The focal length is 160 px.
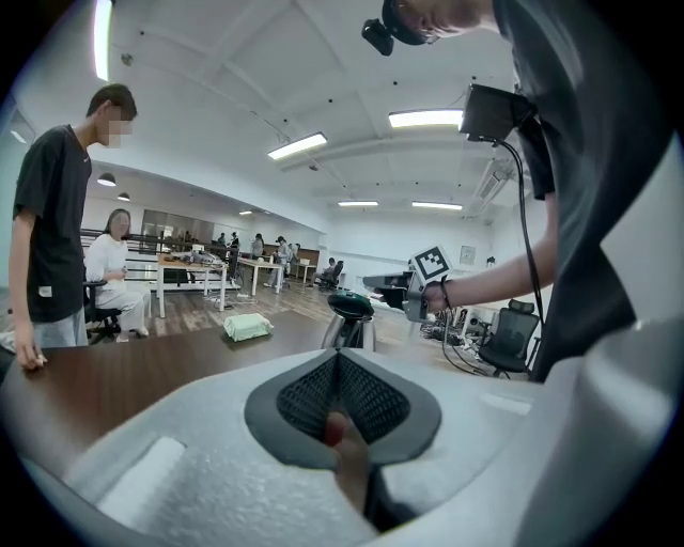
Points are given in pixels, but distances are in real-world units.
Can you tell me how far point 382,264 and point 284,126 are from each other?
4620 mm

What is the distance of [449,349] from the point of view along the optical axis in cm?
219.6

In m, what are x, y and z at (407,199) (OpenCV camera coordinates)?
(2.068, -2.190, 4.428)

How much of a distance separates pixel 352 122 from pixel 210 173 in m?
2.99

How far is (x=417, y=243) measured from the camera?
15.509 ft

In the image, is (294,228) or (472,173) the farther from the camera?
(294,228)

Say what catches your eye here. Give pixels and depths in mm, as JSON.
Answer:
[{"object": "kettle", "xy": [352, 317], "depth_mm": 315}, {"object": "green cloth", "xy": [248, 327], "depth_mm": 538}]

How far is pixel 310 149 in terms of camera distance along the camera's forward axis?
10.362ft

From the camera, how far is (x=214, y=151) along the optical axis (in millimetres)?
2376

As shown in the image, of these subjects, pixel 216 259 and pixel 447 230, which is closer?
pixel 216 259

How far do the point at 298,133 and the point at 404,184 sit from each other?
2865 millimetres

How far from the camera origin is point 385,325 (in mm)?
3078

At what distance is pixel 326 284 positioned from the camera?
5.57 meters

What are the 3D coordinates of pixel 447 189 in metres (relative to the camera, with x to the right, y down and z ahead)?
(2.775, -2.109, 3.433)

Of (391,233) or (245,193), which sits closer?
(245,193)

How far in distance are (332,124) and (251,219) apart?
4.79 m

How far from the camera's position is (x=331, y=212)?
6058 mm

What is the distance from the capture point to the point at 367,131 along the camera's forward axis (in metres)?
2.47
